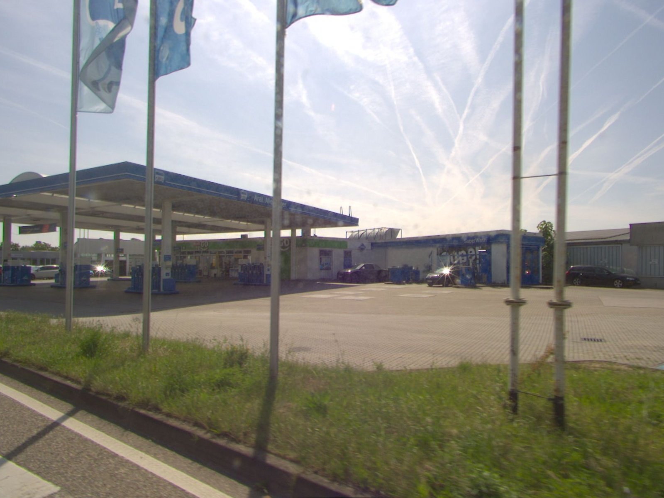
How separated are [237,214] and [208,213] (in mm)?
2043

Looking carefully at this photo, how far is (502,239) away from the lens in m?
29.1

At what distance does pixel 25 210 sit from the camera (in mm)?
30712

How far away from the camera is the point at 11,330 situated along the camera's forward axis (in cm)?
731

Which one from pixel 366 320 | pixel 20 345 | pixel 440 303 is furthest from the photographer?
pixel 440 303

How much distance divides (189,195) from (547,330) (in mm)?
17747

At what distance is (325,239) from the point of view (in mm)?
37939

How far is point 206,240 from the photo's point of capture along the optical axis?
143 ft

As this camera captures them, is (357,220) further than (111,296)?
Yes

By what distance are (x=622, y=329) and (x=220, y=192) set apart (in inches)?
717

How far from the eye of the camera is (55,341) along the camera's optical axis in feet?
20.0

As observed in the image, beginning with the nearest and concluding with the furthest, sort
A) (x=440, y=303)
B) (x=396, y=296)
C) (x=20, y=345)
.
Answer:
(x=20, y=345)
(x=440, y=303)
(x=396, y=296)

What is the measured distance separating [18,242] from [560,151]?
39620 mm

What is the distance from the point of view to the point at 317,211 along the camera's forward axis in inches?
1170

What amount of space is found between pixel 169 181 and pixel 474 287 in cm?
1959

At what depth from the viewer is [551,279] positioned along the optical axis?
108 feet

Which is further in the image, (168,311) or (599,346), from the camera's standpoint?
(168,311)

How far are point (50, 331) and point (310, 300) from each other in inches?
468

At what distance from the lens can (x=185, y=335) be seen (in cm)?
930

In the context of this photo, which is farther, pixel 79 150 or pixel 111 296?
pixel 111 296

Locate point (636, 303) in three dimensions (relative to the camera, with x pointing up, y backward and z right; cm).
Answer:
(-247, -1895, 1449)

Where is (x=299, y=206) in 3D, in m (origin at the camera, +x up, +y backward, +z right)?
(2.78, -27.73, -2.18)

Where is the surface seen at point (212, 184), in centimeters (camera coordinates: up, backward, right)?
(314, -2112, -612)
